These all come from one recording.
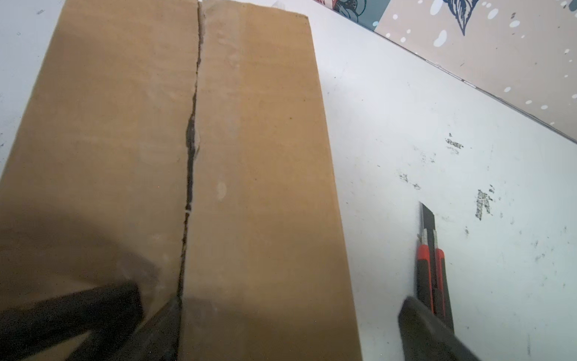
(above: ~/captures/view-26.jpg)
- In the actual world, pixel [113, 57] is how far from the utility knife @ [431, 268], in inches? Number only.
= 13.3
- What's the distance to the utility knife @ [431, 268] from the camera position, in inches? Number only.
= 11.4
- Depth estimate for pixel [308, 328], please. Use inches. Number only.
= 3.8
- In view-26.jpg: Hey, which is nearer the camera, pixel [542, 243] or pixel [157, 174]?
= pixel [157, 174]
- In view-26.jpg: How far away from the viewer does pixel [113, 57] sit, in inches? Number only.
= 4.7
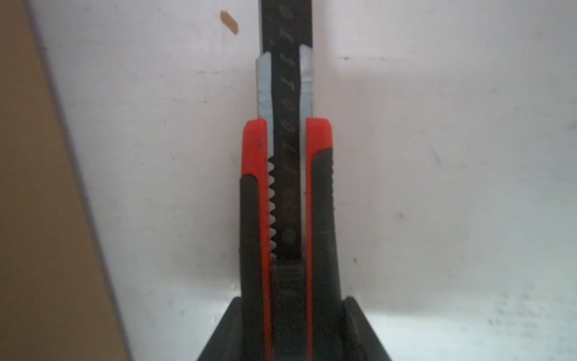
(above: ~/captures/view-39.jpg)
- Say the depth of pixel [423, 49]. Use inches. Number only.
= 3.6
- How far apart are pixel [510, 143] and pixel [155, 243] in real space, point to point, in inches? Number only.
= 5.9
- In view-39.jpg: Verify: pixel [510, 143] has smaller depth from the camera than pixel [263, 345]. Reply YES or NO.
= NO
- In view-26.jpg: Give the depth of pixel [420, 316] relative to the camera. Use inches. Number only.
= 3.2
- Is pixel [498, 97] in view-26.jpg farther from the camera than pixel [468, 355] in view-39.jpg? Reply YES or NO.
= YES
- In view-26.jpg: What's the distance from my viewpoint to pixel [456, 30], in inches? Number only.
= 16.5
